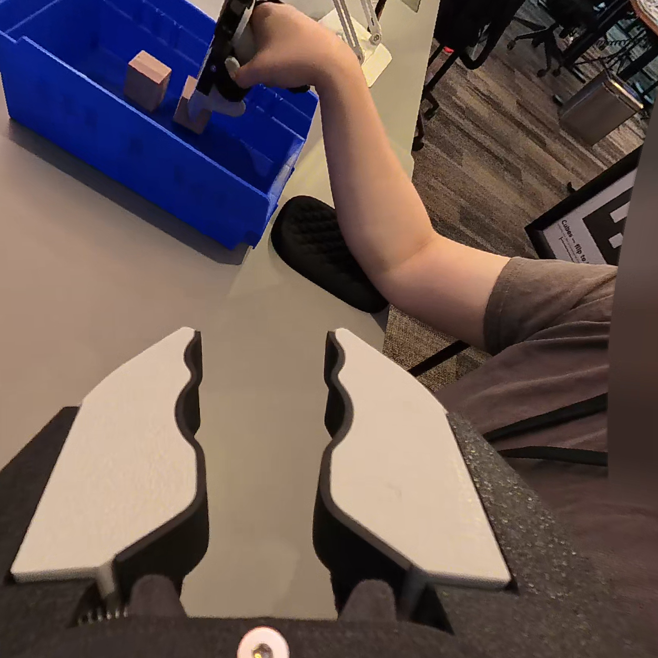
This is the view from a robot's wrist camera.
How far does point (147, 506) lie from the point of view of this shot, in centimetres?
6.5cm.
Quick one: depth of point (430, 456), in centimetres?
8.4cm.
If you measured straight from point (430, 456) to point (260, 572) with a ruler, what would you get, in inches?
13.0in.
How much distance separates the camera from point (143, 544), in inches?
2.3in.
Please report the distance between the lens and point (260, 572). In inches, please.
13.6in.
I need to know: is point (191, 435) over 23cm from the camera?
No.
